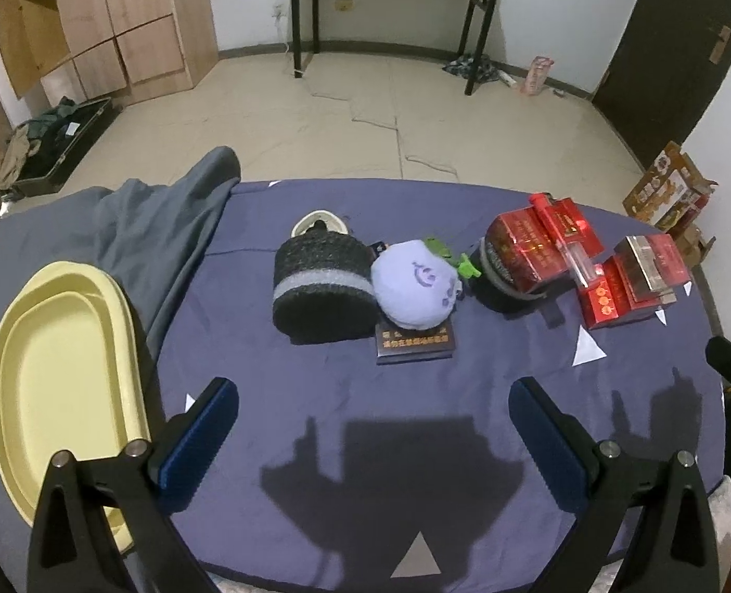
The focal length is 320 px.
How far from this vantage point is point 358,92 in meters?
1.241

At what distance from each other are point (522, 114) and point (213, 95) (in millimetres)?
1545

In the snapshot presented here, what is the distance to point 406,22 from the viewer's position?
52.62 inches

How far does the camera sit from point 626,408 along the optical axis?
0.709 ft

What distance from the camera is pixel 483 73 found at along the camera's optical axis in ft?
4.426

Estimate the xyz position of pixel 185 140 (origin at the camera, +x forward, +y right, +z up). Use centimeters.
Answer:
(109.2, -76.4, 65.7)

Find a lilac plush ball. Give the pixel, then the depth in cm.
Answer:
(418, 285), 19.9 cm

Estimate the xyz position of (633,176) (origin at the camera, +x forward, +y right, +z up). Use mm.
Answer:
(1170, 1418, 636)

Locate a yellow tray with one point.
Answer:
[59, 378]

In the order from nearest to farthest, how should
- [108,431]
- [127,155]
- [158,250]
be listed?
[108,431] → [158,250] → [127,155]

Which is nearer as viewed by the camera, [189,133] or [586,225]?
[586,225]

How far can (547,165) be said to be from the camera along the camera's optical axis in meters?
1.098

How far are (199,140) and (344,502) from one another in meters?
1.368

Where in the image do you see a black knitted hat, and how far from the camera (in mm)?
(324, 290), 184 mm

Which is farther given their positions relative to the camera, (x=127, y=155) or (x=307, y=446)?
(x=127, y=155)

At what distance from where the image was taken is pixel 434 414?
0.723ft

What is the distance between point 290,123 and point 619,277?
4.068ft

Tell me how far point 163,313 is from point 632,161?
2123mm

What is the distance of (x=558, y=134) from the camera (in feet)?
4.011

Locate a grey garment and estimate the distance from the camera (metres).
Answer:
(168, 217), 0.258 metres

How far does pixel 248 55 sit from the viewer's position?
4.832ft

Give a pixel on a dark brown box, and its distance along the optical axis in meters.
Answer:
(415,344), 0.219 meters
